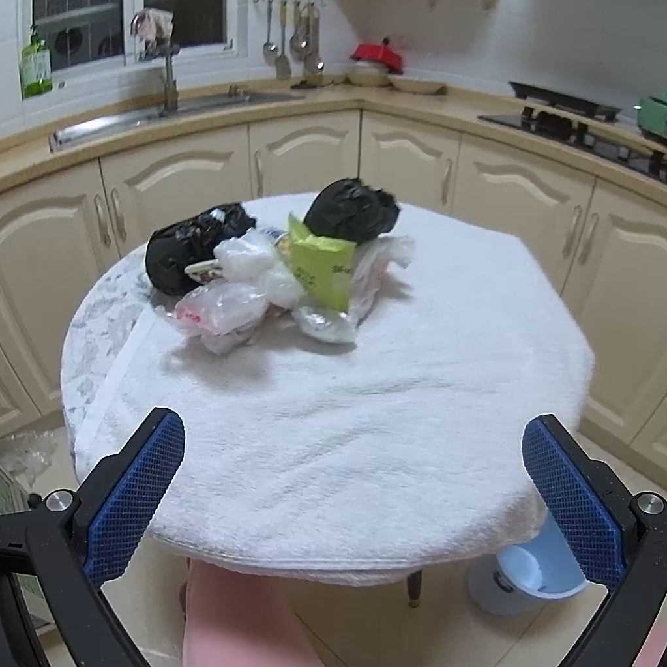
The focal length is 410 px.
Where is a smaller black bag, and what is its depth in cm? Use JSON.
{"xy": [355, 212], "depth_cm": 36.8}
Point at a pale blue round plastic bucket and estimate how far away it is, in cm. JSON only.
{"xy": [533, 574], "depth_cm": 71.8}
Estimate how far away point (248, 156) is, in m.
1.089
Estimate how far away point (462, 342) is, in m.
0.381
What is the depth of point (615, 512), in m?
0.064
